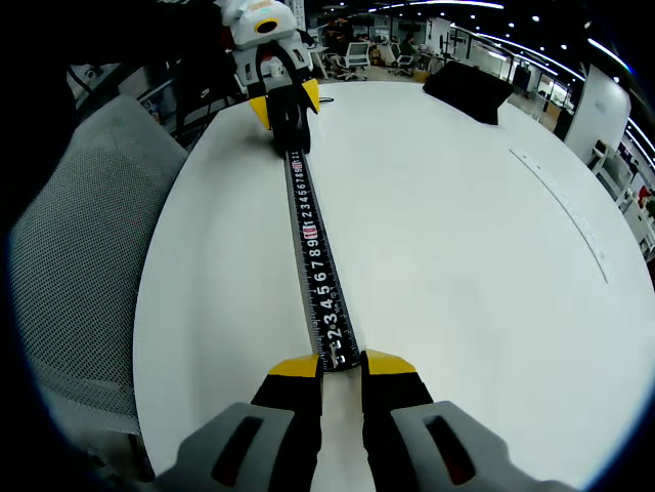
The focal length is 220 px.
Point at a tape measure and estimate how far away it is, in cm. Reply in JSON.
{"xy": [335, 343], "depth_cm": 11.5}
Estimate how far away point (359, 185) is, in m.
0.21
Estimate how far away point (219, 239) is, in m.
0.18
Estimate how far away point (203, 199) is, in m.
0.22
